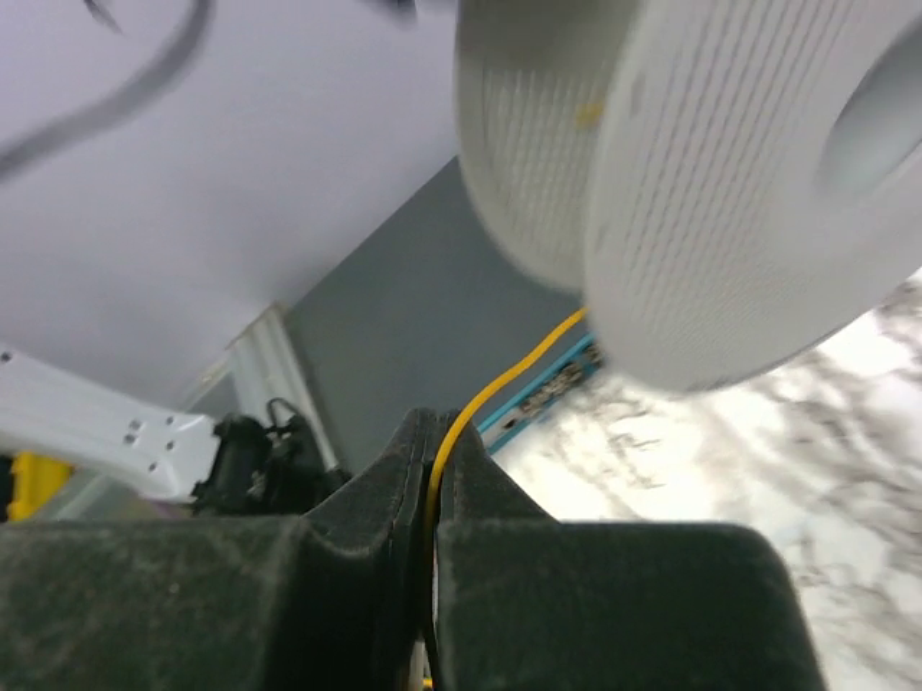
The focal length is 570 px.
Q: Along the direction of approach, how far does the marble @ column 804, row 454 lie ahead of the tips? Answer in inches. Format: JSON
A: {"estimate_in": 3.8}
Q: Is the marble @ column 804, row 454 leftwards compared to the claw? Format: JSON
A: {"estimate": false}
